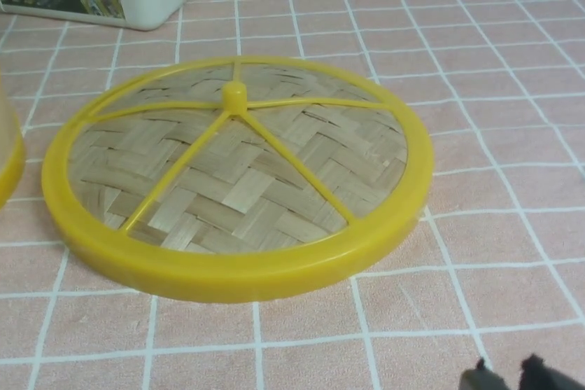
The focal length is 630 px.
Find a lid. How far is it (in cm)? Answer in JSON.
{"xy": [238, 170], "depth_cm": 33.6}
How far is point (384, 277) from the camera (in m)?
0.319
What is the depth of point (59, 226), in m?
0.335
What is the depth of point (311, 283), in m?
0.309
